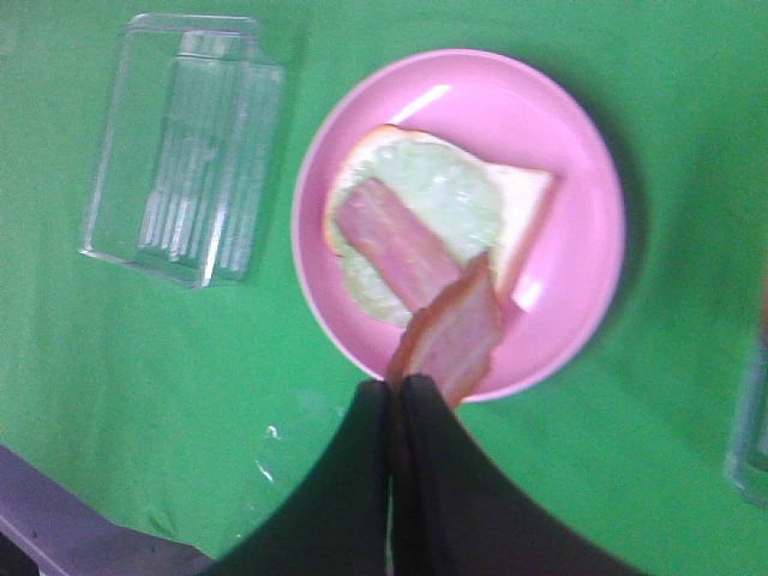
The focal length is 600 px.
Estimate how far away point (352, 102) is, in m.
0.391
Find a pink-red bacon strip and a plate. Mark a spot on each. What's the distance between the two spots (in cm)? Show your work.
Pink-red bacon strip: at (409, 257), depth ≈ 35.8 cm
Plate: at (484, 101), depth ≈ 37.4 cm
Difference across the image ≈ 10.8 cm
Depth difference = 37.4 - 35.8 = 1.6 cm
Total distance = √(difference across the image² + depth difference²) = √(10.8² + 1.6²) = 10.9 cm
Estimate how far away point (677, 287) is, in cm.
32.5
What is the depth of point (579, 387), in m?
0.342
